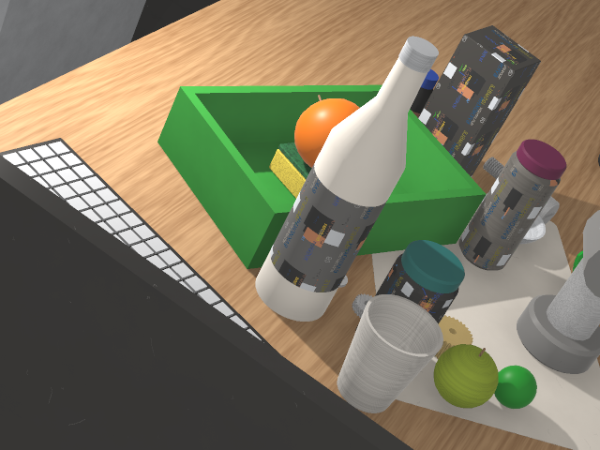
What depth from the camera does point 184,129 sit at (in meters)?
1.31

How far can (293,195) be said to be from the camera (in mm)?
1369

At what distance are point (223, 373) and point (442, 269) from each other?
362 millimetres

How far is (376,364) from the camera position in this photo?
1111 millimetres

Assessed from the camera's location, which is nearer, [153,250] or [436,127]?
[153,250]

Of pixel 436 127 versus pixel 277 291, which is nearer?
pixel 277 291

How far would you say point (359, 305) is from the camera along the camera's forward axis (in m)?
1.26

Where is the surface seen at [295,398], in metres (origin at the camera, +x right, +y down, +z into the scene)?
(-0.003, 0.116, 0.837)

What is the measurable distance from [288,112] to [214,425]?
60.3 cm

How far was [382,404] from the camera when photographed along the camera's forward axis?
1147 mm

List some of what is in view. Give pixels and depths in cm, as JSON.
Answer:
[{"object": "bottle", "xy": [344, 194], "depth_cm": 112.6}, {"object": "box", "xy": [477, 94], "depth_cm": 142.0}]

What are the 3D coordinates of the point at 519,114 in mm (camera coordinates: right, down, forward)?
(309, -155, 1759)

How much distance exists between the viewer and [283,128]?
4.705 ft

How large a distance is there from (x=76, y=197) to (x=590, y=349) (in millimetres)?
554

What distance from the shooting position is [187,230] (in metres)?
1.26

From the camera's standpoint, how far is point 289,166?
1.37 meters

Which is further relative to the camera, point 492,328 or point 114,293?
point 492,328

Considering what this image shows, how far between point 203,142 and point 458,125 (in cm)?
32.6
